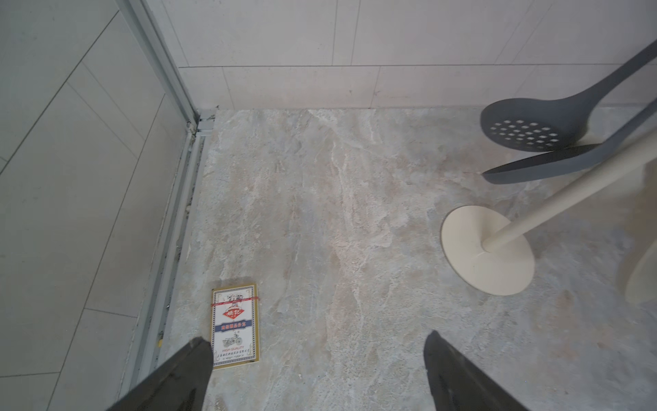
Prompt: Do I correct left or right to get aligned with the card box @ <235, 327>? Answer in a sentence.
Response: To bring the tool in line with the card box @ <235, 327>, nudge it left.

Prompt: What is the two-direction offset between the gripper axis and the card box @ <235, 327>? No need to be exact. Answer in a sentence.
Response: To center the card box @ <235, 327> on the tool axis, the gripper moves 10 cm to the left and 15 cm down.

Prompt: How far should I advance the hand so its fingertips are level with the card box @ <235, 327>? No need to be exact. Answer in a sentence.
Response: Along the gripper's pointing direction, the card box @ <235, 327> lies ahead of the fingertips by 13 cm.

